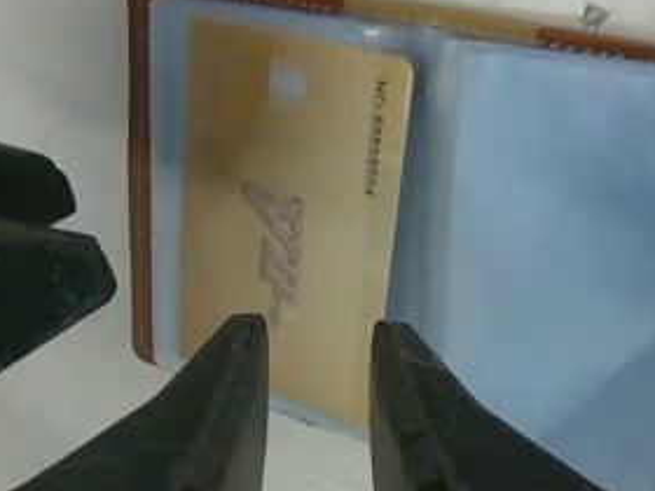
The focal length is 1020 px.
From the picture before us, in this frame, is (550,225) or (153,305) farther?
(153,305)

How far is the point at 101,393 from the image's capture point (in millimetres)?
299

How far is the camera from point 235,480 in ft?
0.324

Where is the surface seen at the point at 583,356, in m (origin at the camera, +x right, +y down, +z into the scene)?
(0.051, 0.022, 0.201)

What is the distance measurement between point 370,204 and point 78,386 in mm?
132

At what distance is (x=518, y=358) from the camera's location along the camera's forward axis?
0.685ft

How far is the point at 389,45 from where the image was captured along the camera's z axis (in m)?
0.206

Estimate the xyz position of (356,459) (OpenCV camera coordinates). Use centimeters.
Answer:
(0.7, 5.3, 25.3)

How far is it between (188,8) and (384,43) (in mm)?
55

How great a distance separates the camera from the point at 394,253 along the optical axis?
8.50 inches

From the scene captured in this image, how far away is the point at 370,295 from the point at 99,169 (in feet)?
0.298

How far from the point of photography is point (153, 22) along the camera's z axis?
24.5 centimetres

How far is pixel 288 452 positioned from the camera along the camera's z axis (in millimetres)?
265

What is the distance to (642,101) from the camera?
0.599ft

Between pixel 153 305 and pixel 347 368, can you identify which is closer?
pixel 347 368

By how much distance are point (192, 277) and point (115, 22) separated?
6.7 cm

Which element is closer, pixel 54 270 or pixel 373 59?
pixel 54 270

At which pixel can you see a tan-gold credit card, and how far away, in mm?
[288,202], 226 mm
